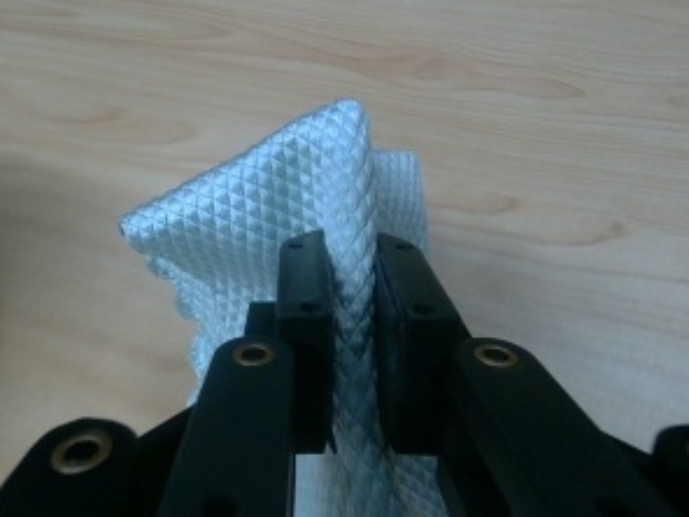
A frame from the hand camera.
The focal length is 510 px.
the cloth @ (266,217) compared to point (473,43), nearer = the cloth @ (266,217)
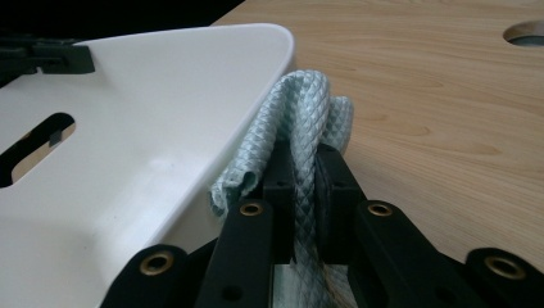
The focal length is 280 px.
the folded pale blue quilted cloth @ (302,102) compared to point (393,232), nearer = point (393,232)
